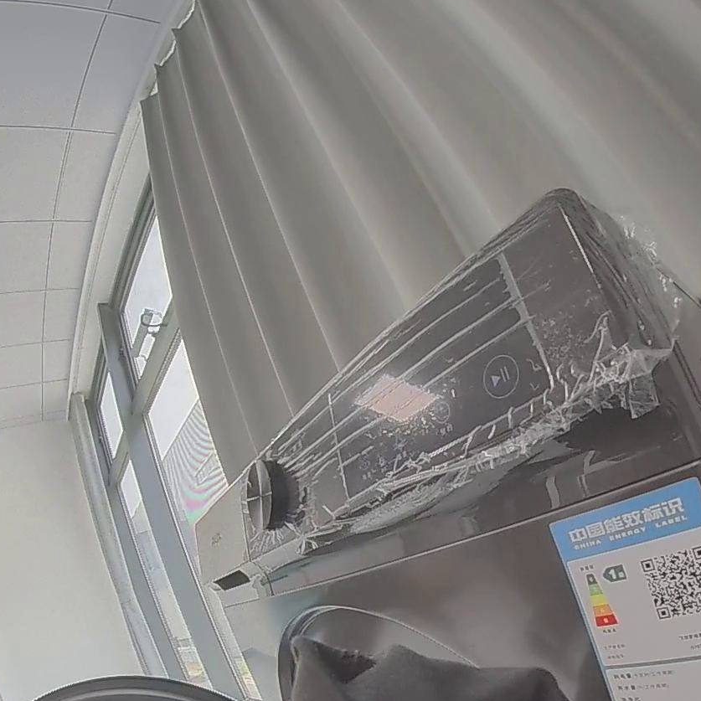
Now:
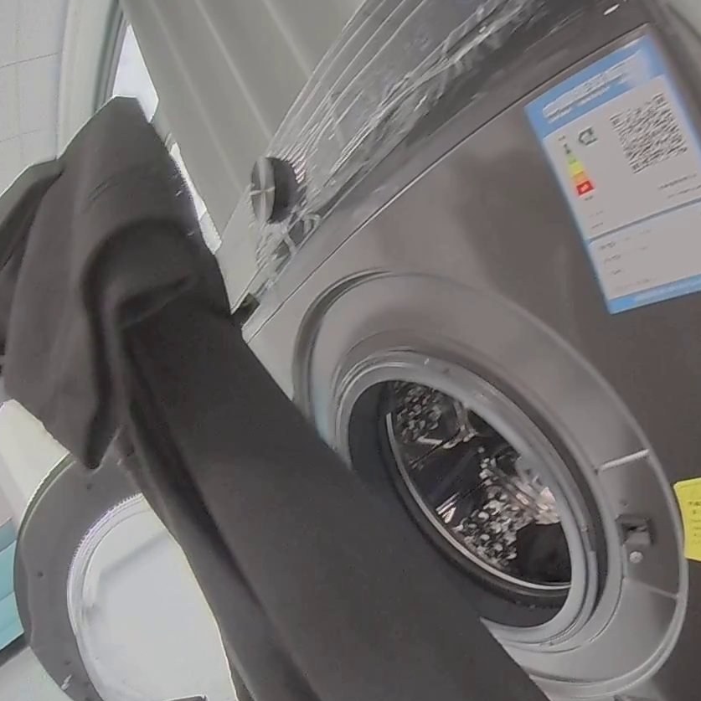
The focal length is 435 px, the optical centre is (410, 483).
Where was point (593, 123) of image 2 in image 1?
[623, 561]
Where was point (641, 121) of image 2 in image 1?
[676, 570]
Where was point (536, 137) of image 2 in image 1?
[559, 558]
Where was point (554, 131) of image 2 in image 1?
[580, 558]
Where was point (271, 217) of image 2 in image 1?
[269, 522]
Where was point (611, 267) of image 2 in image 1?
[626, 694]
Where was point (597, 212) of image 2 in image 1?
[616, 645]
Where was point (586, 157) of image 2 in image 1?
[611, 592]
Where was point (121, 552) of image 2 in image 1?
out of view
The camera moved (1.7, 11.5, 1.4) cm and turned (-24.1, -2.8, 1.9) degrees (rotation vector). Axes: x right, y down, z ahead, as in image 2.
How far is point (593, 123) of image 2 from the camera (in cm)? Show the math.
Same point in image 1: (623, 561)
Lens distortion: too large to triangulate
Depth ~ 14.6 cm
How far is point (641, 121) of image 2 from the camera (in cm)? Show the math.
Same point in image 1: (676, 570)
Lens distortion: too large to triangulate
Depth ~ 13.3 cm
